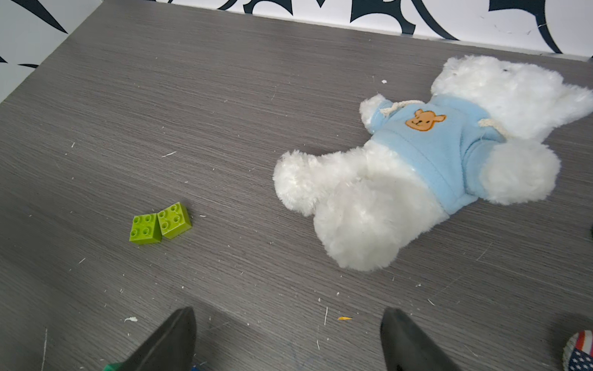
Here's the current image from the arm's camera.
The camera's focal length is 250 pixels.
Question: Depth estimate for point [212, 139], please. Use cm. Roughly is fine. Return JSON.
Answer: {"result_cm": 40}

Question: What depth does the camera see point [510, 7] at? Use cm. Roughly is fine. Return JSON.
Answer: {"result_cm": 38}

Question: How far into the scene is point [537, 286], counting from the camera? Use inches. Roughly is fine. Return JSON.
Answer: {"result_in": 10}

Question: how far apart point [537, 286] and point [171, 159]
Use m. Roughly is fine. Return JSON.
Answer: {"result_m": 0.48}

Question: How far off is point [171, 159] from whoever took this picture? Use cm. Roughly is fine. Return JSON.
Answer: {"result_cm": 39}

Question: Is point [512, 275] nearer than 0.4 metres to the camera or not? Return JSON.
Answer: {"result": true}

